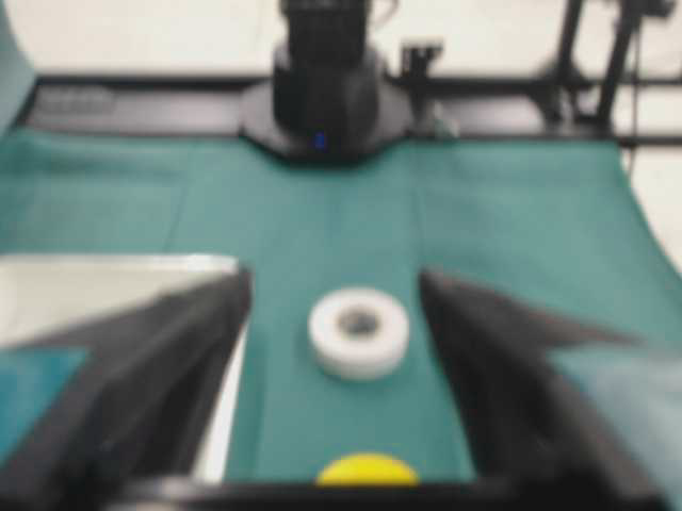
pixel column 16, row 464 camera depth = 87 mm
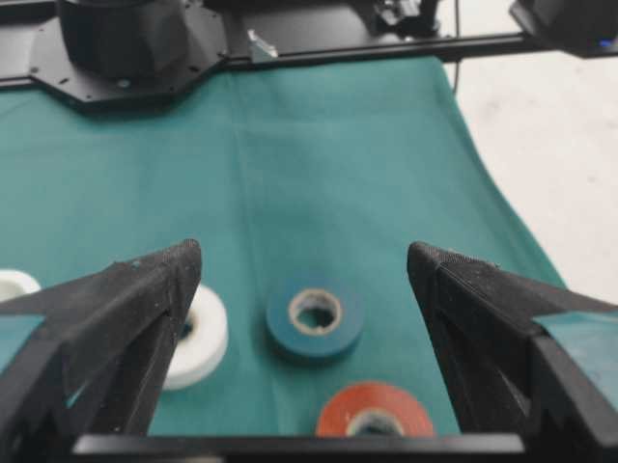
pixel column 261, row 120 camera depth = 625 mm
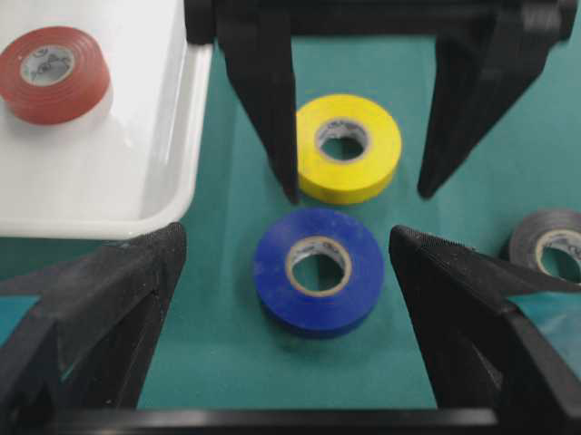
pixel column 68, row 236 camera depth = 321 mm
